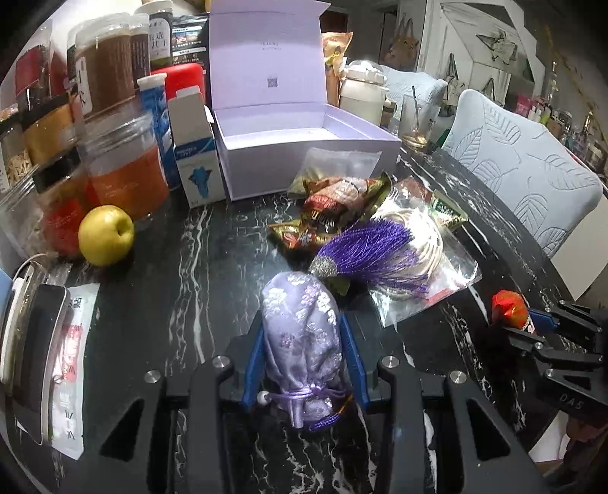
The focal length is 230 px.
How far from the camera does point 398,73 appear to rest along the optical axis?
0.66 m

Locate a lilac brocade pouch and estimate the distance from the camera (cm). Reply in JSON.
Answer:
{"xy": [302, 327], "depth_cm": 10.0}

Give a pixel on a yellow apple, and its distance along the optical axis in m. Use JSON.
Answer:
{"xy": [106, 236], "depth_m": 0.138}

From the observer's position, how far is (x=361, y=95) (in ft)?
1.21

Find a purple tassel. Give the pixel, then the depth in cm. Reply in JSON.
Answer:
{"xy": [372, 247], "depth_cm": 14.9}

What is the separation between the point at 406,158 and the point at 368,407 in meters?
0.41

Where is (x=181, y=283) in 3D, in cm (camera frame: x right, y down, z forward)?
(-9.3, 2.0, 16.1)

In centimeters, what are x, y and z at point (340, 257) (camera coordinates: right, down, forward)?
(2.4, 0.0, 14.6)

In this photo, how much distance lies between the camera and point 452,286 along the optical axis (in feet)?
0.49

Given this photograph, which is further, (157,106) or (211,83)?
(211,83)

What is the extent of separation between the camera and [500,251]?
217mm

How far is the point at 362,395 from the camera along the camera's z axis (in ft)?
0.22

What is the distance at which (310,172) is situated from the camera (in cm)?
21.7

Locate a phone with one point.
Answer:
(38,342)

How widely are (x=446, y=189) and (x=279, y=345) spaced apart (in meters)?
0.34

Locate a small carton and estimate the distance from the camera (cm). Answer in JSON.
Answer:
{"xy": [196, 152], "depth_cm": 18.5}

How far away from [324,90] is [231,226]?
363 millimetres

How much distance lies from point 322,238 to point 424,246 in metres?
0.08

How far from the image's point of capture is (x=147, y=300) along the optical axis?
0.481 feet

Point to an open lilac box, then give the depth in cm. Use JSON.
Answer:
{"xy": [300, 152], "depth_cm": 22.5}

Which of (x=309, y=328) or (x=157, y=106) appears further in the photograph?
(x=157, y=106)

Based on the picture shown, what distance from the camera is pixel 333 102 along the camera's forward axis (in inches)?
15.87

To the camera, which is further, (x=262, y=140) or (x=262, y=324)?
(x=262, y=140)
